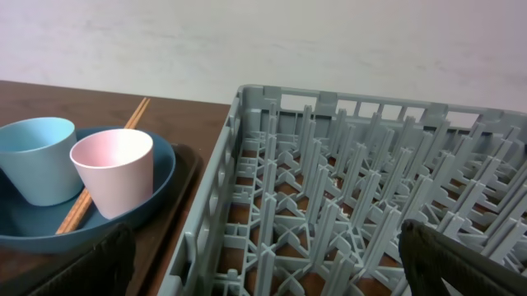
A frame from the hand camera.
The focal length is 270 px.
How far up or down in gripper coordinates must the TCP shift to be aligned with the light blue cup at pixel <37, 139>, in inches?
1.8 in down
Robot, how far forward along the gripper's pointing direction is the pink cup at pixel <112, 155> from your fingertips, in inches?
7.8 in
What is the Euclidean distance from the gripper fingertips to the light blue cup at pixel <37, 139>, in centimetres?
33.3 cm
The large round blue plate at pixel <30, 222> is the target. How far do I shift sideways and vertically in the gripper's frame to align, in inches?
9.9 in to the left, then 4.8 in down
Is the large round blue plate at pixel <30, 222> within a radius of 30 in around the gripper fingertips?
Yep
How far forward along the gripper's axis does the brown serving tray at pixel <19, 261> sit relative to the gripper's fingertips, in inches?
4.3 in
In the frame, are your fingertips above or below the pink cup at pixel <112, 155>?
Below
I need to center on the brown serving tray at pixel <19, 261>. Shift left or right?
Left
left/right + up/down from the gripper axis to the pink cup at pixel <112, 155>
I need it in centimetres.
17.1 cm to the left, then 6.4 cm down
